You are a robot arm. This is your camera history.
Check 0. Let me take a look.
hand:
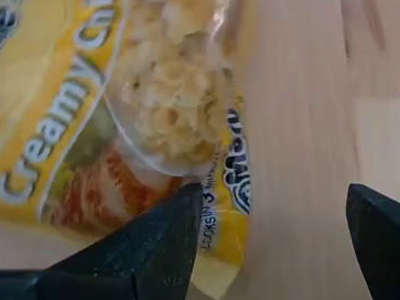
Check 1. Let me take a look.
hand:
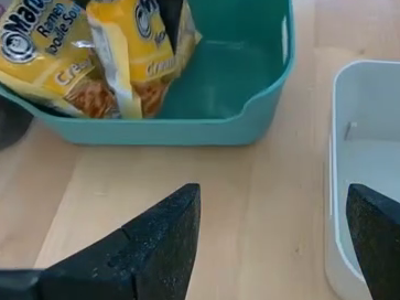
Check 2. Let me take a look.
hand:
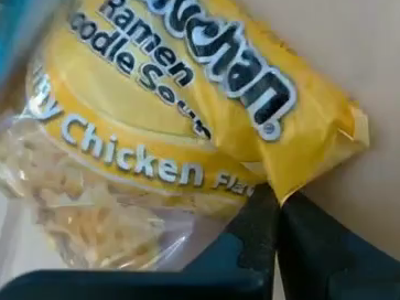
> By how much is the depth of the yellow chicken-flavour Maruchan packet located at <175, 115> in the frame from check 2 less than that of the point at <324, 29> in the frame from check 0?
3.8 cm
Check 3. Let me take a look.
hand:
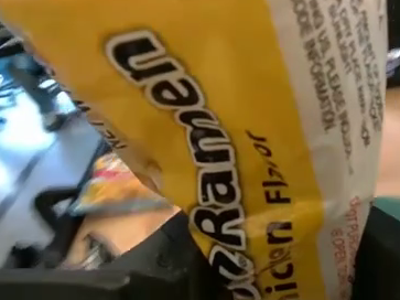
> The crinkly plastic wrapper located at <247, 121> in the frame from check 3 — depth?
About 5.4 cm
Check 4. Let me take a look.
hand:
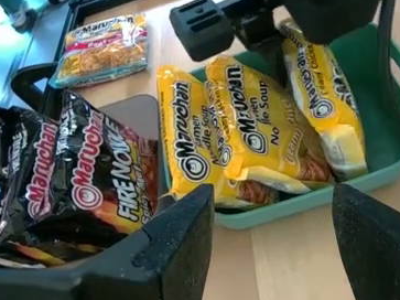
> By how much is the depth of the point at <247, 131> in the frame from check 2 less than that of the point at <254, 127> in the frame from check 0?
3.4 cm
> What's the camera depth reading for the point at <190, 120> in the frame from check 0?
About 10.8 cm
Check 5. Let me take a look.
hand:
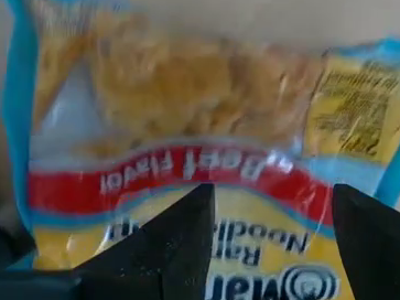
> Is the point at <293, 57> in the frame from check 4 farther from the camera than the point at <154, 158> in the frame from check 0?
Yep
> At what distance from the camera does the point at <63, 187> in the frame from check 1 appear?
About 29.1 cm
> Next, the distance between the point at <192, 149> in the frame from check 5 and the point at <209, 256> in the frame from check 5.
About 3.8 cm
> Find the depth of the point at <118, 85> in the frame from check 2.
About 11.8 cm
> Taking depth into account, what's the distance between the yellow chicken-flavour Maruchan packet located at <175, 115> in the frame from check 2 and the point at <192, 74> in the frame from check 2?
About 1.4 cm
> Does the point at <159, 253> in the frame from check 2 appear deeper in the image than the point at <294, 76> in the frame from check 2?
Yep
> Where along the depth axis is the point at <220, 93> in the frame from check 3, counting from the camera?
About 5.2 cm
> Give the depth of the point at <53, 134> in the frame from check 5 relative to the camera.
About 12.4 cm
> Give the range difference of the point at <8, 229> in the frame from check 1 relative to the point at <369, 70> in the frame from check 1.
About 6.0 cm
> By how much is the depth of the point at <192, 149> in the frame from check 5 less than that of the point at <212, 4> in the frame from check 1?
19.0 cm
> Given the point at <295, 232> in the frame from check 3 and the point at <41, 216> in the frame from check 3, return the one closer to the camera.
The point at <295, 232> in the frame from check 3
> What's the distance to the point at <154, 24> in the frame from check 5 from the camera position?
About 13.0 cm
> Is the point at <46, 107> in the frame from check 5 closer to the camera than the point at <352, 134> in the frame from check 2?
Nope
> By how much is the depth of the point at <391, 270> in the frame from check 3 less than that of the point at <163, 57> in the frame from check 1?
19.9 cm
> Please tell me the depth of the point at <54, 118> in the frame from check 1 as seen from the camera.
About 26.1 cm
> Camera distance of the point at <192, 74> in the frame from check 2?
About 11.0 cm
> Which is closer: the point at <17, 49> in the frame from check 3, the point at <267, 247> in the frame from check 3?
The point at <267, 247> in the frame from check 3
